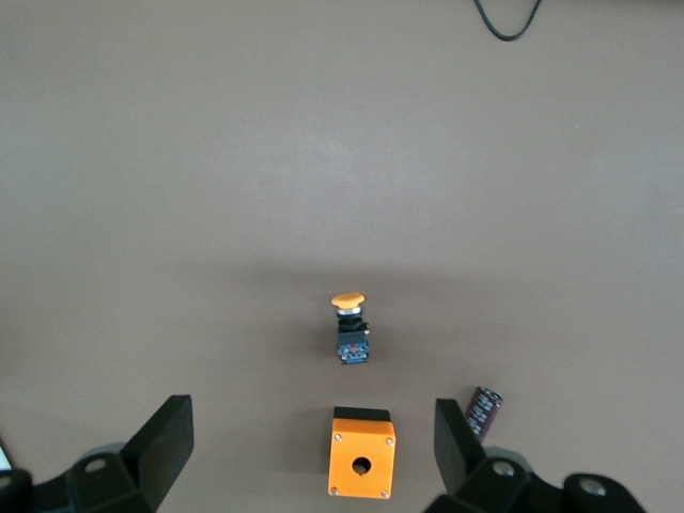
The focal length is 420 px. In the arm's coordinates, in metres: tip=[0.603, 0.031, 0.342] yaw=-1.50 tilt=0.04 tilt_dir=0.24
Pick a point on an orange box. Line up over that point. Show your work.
Orange box: at (361, 440)
Going straight down, the gripper lands at: (335, 285)
Gap right in the picture ≈ 0.028 m
Gap up in the picture ≈ -0.169 m
Picture right, in the arm's axes = (cos(yaw), sin(yaw)) = (cos(-1.50), sin(-1.50)) = (0.071, -0.997)
Picture up, in the arm's axes = (-sin(yaw), cos(yaw)) = (0.997, 0.071)
Move = gap right · picture right + gap up · picture up = 0.028 · (0.071, -0.997) + (-0.169) · (0.997, 0.071) = (-0.167, -0.040) m
Goal = tip + move = (0.603, 0.031) + (-0.167, -0.040) = (0.436, -0.009) m
Distance to move = √((-0.167)² + (-0.040)²) = 0.172 m
Lined up before the move (within 0.02 m)? 0.172 ≥ 0.02, so no
